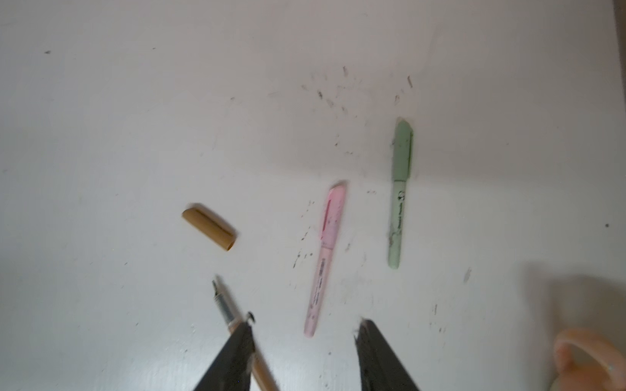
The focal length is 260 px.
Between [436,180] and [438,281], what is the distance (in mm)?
93

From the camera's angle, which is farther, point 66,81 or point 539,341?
point 66,81

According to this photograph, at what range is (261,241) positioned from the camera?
259mm

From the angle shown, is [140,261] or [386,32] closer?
[140,261]

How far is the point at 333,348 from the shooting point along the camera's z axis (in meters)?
0.25

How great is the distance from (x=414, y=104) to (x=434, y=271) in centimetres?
16.3

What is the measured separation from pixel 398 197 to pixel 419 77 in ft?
0.42

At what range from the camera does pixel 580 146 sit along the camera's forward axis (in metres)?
0.27

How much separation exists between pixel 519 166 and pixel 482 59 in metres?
0.12

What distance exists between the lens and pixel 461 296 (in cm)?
25.2

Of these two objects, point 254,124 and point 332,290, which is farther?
point 254,124

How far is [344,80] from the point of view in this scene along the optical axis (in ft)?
0.92

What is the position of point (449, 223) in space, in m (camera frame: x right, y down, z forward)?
(0.136, 0.026, 0.261)

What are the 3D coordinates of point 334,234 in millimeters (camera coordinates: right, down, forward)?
(21, 35, 252)

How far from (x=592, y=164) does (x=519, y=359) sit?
0.20 metres

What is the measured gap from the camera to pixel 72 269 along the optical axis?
257 mm

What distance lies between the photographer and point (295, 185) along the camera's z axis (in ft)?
0.87

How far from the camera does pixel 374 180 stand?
0.874 feet

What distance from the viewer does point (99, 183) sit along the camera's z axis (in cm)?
26.8

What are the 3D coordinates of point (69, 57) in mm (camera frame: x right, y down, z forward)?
(-283, -150, 287)

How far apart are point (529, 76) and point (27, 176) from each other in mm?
553
